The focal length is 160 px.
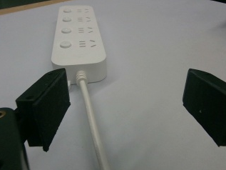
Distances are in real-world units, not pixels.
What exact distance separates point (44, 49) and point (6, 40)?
0.080 metres

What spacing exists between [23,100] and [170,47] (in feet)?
0.886

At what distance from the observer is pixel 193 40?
1.006 feet

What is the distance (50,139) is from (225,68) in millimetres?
271

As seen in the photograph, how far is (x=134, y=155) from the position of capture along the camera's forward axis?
138mm

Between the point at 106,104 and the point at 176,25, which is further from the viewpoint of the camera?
the point at 176,25

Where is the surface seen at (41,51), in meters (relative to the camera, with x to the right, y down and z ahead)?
(-0.116, -0.054, 0.254)

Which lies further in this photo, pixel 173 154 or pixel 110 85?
pixel 110 85

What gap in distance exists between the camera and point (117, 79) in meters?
0.214

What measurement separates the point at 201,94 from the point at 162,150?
0.079 meters

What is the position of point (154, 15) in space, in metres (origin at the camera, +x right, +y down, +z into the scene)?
(0.107, -0.178, 0.397)

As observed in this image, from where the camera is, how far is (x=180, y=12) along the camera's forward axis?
0.424 metres

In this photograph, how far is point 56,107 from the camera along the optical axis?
88 mm

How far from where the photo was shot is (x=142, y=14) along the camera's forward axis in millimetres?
403

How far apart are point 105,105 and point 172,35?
0.765ft

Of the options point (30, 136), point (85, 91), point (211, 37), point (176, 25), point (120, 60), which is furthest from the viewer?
point (176, 25)

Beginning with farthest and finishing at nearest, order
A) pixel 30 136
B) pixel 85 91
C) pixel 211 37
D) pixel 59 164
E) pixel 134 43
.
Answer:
pixel 211 37
pixel 134 43
pixel 85 91
pixel 59 164
pixel 30 136

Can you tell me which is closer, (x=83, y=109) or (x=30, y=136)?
(x=30, y=136)

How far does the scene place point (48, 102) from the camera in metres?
0.079

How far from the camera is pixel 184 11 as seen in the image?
43.1cm

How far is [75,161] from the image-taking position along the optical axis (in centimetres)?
13.3

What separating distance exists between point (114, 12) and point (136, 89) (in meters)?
0.285

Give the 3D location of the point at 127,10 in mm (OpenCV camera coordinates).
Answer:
(39, -205, 423)
